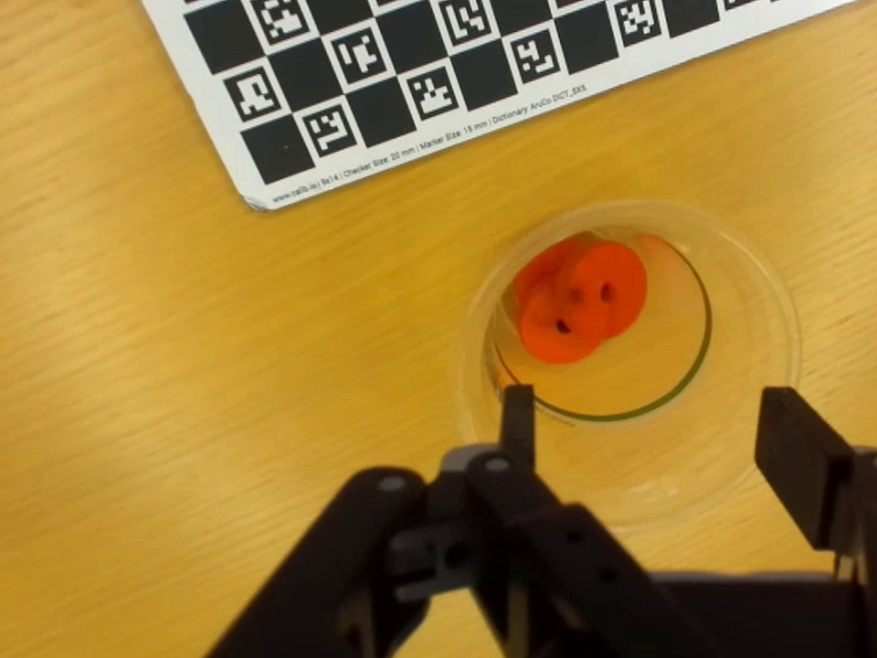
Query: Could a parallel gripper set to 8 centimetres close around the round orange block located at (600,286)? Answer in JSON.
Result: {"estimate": true}
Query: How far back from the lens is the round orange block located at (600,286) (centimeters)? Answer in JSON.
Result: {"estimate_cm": 26.2}
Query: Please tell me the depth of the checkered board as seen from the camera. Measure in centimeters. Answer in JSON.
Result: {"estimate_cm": 24.0}
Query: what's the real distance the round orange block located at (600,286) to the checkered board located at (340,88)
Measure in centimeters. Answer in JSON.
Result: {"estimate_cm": 12.0}
